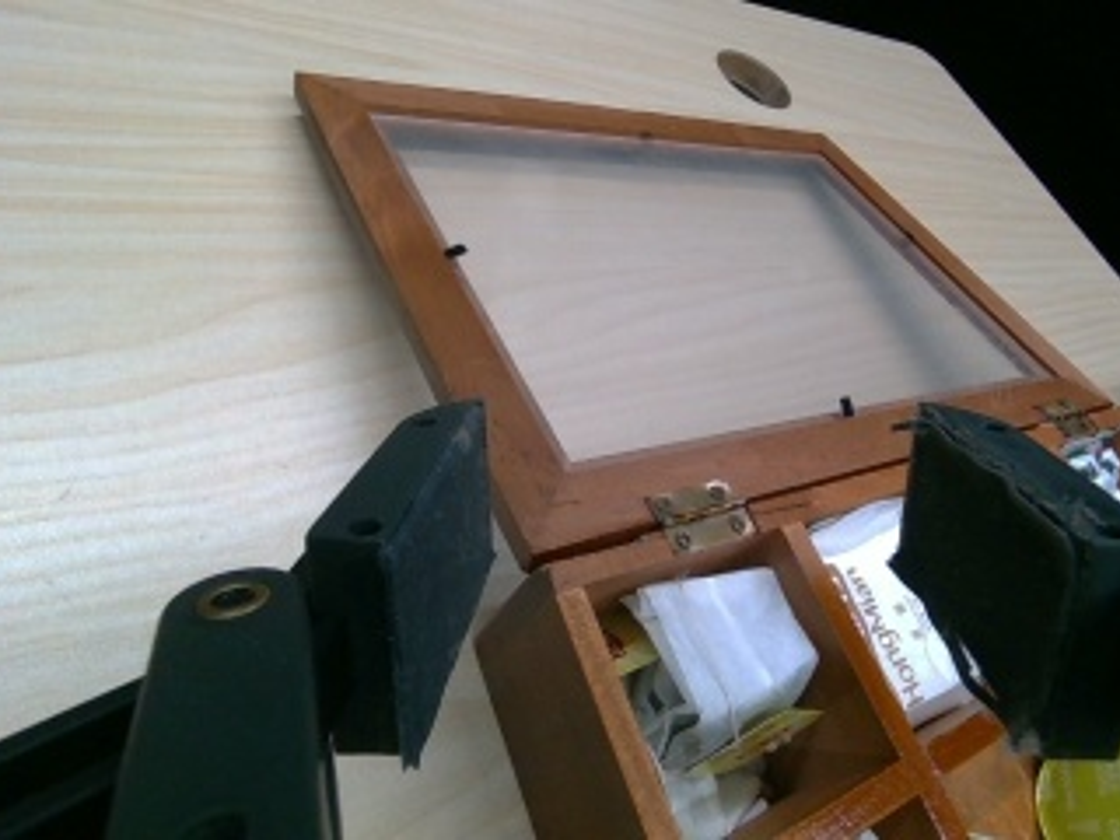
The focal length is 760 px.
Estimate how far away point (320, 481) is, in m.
0.19
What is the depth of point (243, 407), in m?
0.19
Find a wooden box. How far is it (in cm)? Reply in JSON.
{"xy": [701, 313], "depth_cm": 29.3}
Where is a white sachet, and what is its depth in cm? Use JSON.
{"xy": [736, 652], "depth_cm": 16.3}
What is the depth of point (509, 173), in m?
0.29
